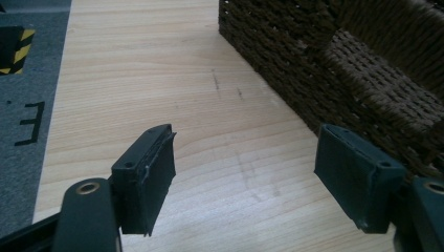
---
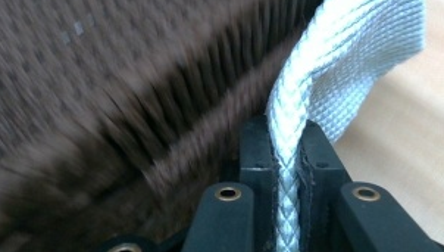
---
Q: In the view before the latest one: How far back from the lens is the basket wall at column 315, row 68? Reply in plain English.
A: Close to 17.7 cm.
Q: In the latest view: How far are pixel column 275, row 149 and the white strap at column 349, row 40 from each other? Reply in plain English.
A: My estimate is 3.9 cm.
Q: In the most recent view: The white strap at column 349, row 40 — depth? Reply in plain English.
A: 9.1 cm or so.
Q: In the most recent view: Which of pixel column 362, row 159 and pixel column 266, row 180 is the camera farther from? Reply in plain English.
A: It would be pixel column 362, row 159.
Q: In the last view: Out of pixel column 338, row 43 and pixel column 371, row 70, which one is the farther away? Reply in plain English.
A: Looks like pixel column 371, row 70.
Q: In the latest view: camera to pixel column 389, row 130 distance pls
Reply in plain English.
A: It's about 18.9 cm away.
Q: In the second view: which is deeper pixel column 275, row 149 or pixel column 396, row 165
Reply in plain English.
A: Pixel column 396, row 165 is the more distant one.
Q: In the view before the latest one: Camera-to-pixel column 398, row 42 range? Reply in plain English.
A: The depth is 11.9 cm.
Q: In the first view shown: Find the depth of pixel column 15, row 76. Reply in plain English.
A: 100.3 cm or so.
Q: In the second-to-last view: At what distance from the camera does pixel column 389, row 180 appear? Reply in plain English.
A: 6.6 cm from the camera.
